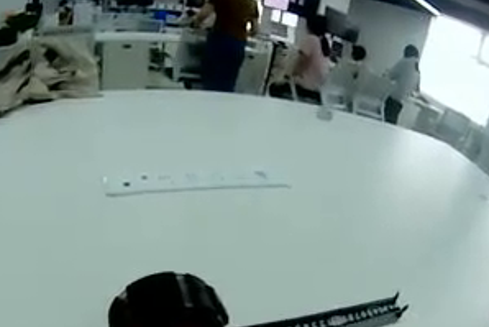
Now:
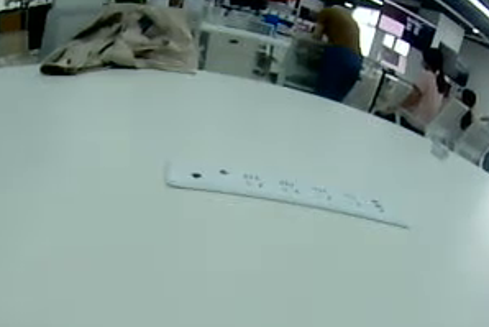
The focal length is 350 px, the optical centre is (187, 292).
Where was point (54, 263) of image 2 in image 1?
[54, 257]
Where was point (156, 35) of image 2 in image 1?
[63, 65]
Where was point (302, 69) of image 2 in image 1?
[195, 59]
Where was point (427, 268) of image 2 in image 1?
[305, 210]
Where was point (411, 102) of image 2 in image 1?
[301, 68]
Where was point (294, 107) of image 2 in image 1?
[189, 108]
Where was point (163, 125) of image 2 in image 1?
[91, 149]
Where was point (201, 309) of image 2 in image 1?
[152, 263]
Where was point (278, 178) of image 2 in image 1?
[184, 172]
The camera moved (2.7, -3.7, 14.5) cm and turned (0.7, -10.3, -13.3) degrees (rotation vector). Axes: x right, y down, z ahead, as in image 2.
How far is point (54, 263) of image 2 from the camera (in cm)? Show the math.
In image 1: (54, 257)
Lens distortion: too large to triangulate
Estimated depth ≈ 23.7 cm
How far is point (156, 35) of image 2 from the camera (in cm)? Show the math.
In image 1: (63, 65)
Lens distortion: too large to triangulate
Estimated depth ≈ 76.6 cm
